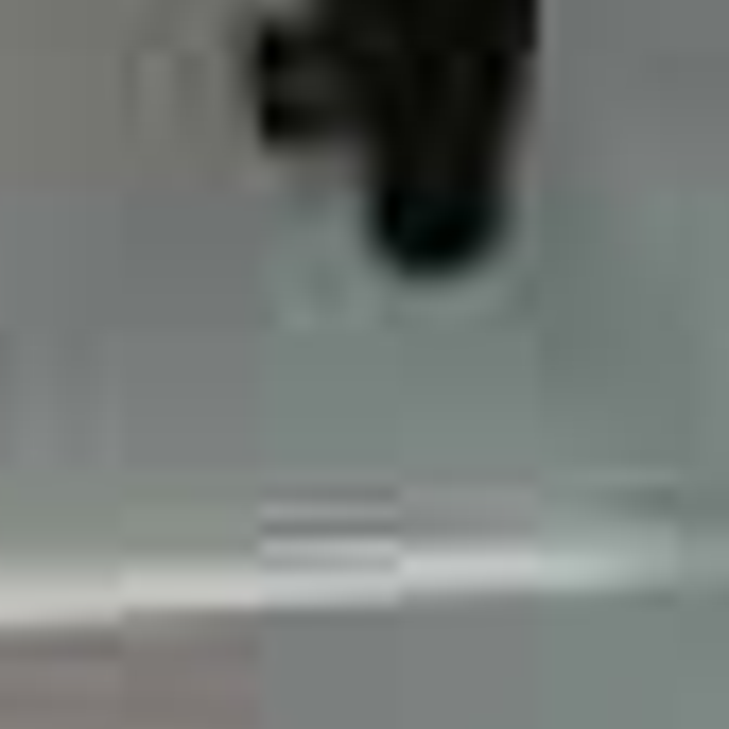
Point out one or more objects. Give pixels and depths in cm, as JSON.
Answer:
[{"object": "black handle", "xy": [425, 26], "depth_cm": 24.1}]

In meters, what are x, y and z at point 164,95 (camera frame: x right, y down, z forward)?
(-0.035, -0.048, 0.327)

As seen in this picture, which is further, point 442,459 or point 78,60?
point 442,459

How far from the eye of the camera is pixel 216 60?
0.324m

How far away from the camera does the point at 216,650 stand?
373 millimetres

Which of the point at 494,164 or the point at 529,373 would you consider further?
the point at 529,373

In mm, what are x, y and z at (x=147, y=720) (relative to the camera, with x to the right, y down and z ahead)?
(-45, 74, 382)

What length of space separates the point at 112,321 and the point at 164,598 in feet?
0.196

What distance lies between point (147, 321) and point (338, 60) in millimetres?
113

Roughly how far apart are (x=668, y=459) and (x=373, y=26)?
152 mm

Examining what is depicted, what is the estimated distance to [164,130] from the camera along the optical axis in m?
0.331

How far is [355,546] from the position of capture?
1.223 ft

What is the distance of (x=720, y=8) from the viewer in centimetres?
32.0

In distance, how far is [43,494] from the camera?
368 mm

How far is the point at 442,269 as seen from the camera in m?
0.269

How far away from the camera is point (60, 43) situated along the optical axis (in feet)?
1.058

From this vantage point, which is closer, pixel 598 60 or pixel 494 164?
pixel 494 164

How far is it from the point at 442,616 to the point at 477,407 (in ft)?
0.146
